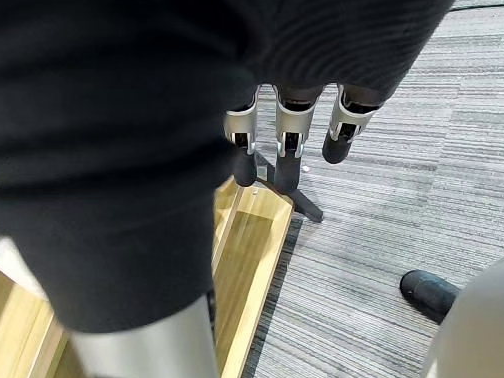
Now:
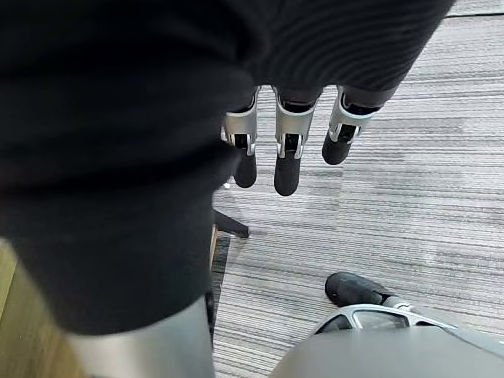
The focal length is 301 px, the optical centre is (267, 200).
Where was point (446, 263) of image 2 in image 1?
out of view
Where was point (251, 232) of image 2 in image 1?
[325, 218]
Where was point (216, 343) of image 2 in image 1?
[276, 319]
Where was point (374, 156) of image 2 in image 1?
[477, 152]
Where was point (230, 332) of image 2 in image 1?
[291, 312]
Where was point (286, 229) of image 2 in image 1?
[363, 219]
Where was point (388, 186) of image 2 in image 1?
[490, 187]
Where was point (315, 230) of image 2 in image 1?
[395, 224]
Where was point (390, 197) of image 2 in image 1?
[491, 200]
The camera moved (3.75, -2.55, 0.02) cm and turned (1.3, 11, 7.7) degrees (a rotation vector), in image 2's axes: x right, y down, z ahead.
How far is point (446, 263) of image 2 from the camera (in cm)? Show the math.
In image 1: out of view, so can't triangulate
Depth ≈ 50.5 cm
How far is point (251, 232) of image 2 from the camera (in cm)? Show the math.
In image 1: (325, 218)
Lens distortion: small
With the camera's turn undone = (325, 218) rotated by (-1.3, -11, -7.7) degrees = (269, 221)
Shift in x = 269 - 251 = 18 px
Pixels from centre = 269 - 267 = 2 px
Depth = (focal length × move right - pixels from centre × move ahead) / shift = (301 × 3.75 - 2 × 0.02) / 18 = (1128.75 - 0.04) / 18 = 1128.71 / 18 = 62.7 cm
